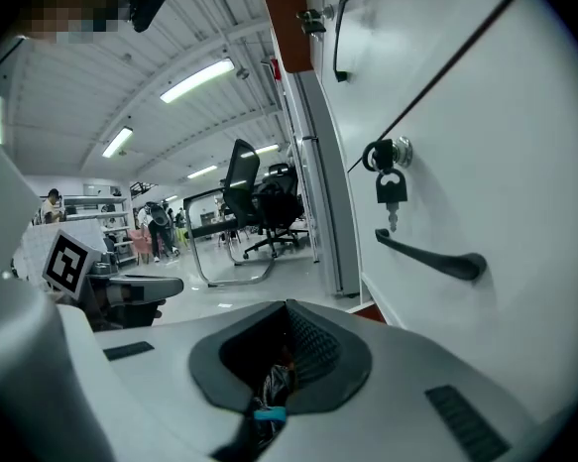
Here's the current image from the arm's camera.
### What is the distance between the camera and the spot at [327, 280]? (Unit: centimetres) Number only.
57.4

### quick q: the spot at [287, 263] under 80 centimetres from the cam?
Nope

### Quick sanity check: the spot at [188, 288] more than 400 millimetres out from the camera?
Yep

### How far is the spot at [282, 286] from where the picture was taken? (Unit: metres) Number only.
0.855

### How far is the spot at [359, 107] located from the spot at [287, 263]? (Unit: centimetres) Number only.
120.2

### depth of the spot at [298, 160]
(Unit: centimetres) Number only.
104.5

